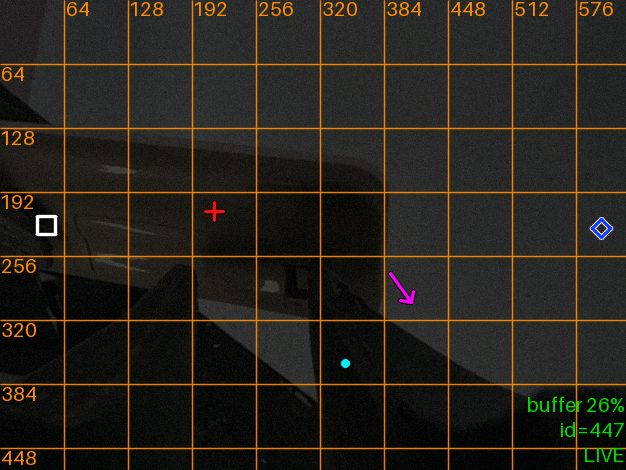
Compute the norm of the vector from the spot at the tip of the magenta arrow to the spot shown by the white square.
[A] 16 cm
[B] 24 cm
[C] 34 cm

[B]

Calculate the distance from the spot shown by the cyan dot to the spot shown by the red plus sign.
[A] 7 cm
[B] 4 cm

[A]

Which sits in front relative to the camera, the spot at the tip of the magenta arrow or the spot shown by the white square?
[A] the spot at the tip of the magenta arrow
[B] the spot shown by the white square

[B]

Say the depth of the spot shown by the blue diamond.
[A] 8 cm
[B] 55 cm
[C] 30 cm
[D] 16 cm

[C]

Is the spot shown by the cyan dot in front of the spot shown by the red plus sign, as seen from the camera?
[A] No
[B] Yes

[B]

